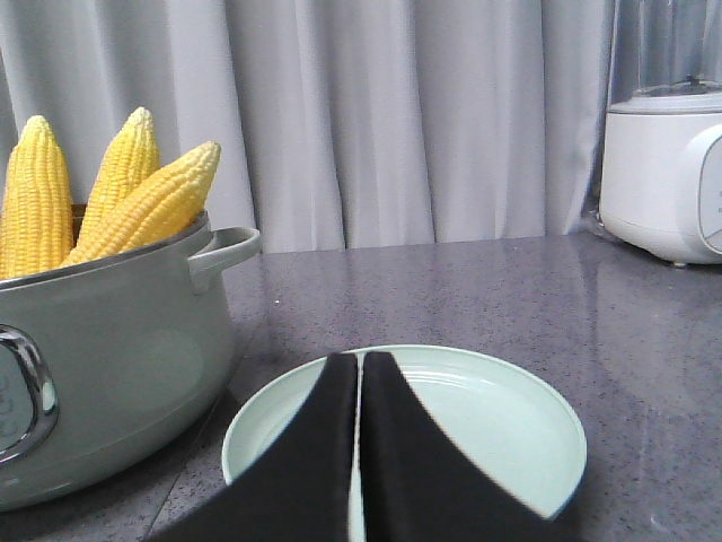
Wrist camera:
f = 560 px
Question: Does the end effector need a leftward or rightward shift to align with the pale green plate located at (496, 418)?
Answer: Right.

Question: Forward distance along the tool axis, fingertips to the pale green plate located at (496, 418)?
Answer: About 184mm.

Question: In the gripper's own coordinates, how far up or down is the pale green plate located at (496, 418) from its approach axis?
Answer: 148mm down.

